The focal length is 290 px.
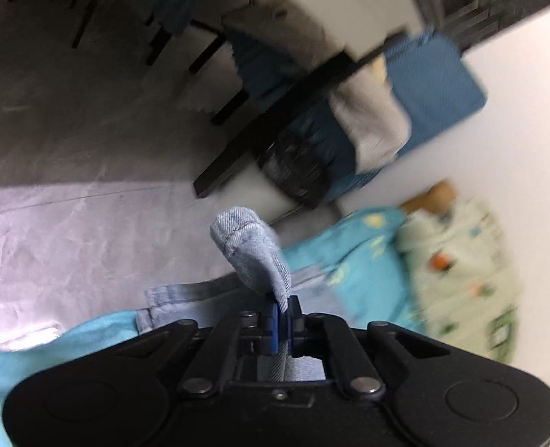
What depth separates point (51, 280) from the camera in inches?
15.51

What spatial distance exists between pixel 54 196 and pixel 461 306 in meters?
0.866

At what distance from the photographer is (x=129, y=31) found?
822mm

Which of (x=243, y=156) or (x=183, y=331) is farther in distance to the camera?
(x=243, y=156)

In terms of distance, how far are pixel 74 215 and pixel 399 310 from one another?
65.3 centimetres

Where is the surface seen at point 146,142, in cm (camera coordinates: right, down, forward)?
(-34.7, -22.0, 69.7)

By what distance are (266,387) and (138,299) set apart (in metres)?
0.541

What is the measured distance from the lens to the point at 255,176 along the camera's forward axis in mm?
691

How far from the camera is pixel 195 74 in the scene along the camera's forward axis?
999mm

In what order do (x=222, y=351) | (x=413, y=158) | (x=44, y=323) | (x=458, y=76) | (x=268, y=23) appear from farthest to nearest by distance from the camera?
(x=413, y=158), (x=458, y=76), (x=268, y=23), (x=44, y=323), (x=222, y=351)

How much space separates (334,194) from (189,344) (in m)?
0.757

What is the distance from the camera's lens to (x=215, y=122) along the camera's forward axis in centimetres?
93.6

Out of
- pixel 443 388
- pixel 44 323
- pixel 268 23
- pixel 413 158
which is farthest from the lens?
pixel 413 158

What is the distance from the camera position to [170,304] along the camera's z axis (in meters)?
0.189

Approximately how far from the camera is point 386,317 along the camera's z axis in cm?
41.5

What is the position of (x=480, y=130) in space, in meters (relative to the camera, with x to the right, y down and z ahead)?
(0.758, -0.355, 0.817)

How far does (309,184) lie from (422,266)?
344 millimetres

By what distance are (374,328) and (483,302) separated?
23.37 inches

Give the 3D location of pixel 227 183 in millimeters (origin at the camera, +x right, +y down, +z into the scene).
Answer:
(-130, -108, 765)

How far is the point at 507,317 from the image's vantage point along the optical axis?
498 millimetres

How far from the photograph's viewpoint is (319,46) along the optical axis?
627 millimetres

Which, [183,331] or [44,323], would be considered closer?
[183,331]

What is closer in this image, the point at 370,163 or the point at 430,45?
the point at 370,163
